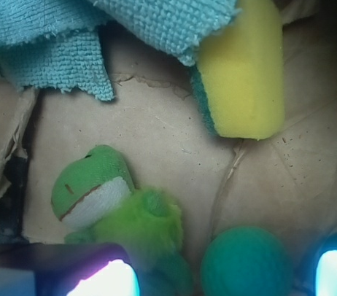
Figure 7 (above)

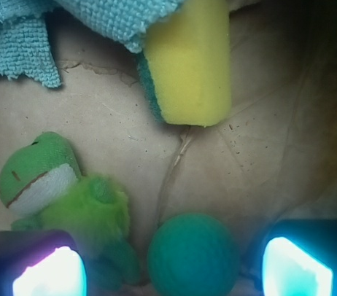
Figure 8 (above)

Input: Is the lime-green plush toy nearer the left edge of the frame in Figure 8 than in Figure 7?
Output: yes
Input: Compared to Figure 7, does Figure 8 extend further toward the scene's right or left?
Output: right
